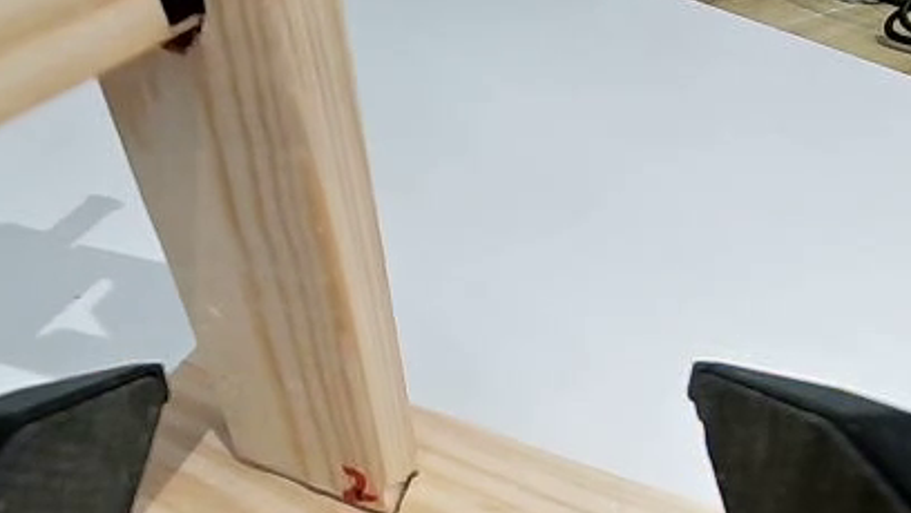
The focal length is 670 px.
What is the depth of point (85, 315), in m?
0.213
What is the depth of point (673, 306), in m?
0.218
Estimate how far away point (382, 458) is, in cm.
14.0
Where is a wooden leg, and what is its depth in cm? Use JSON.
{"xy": [242, 137], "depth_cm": 10.8}
